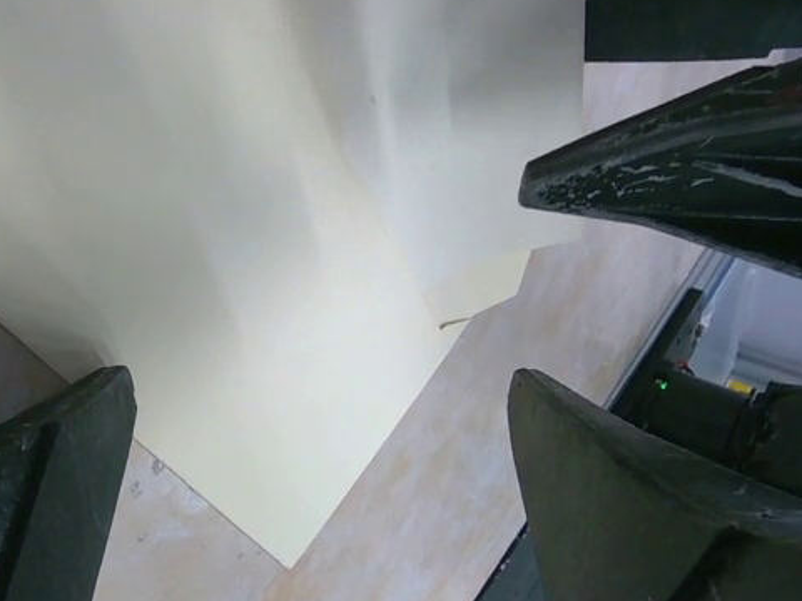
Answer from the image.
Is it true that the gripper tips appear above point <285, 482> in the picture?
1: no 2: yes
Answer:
2
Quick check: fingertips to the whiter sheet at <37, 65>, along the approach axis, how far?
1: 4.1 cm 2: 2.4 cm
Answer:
2
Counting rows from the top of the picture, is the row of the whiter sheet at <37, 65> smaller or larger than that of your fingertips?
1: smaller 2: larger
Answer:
1
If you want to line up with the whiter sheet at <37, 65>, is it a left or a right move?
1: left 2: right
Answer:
1
